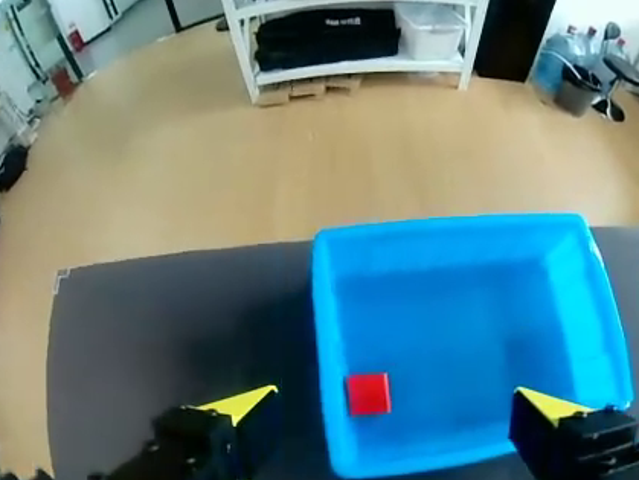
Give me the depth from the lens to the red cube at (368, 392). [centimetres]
20.3

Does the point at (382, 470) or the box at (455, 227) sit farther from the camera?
box at (455, 227)

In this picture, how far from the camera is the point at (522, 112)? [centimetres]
132.5

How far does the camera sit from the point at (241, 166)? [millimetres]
1377

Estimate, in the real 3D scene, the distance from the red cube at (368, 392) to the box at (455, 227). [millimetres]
134

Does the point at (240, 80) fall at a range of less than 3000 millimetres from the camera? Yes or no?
Yes.

